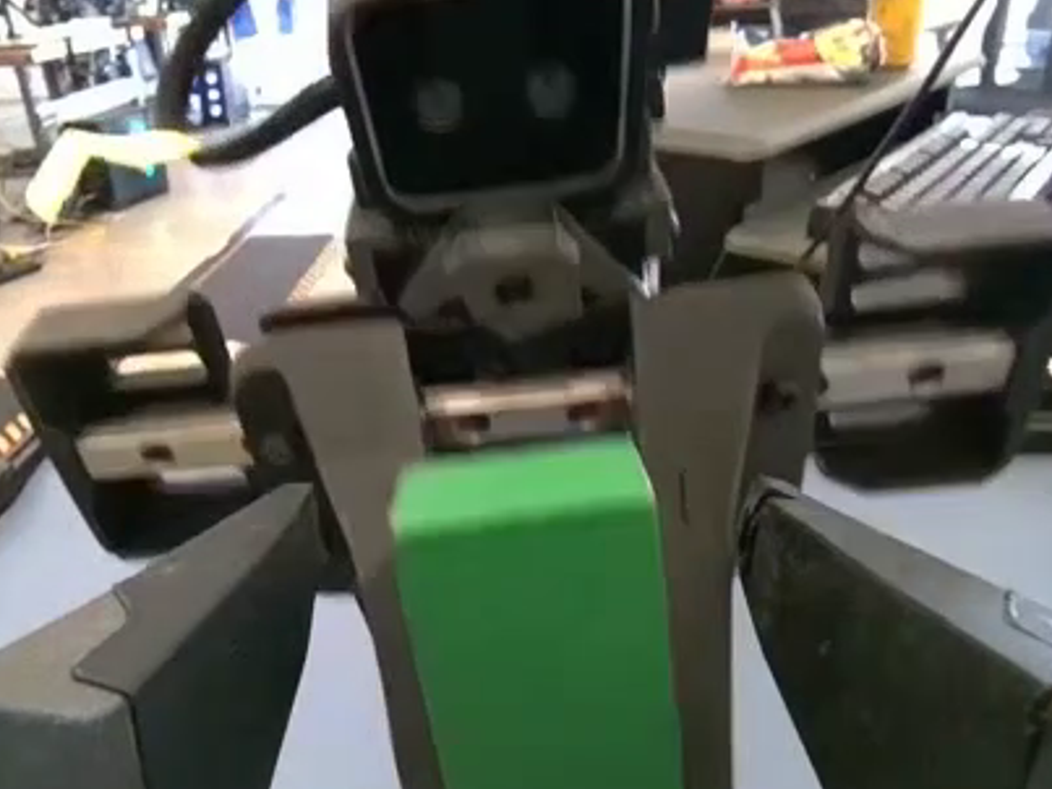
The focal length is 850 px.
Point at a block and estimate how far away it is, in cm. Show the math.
Location: (536, 594)
Edges: (416, 667), (667, 639)
Size in the image = sqrt((667 - 416)^2 + (667 - 639)^2) = 253 px
Real size: about 3.0 cm
Distance from the camera = focal length * real size / size in the image = 850 * 3.0 / 253 = 10.1 cm
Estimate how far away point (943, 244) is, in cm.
14.4
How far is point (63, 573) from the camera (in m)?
0.482
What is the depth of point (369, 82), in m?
0.135
